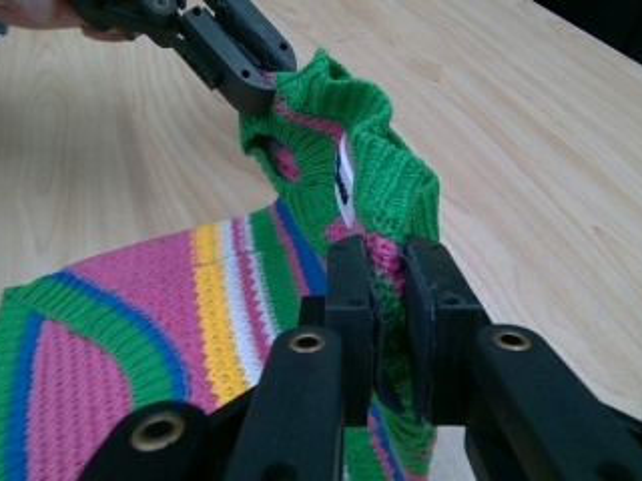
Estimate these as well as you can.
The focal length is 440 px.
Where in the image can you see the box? can't see any box
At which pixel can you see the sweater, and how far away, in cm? (105,331), 21 centimetres
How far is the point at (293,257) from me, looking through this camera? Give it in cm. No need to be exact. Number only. 23
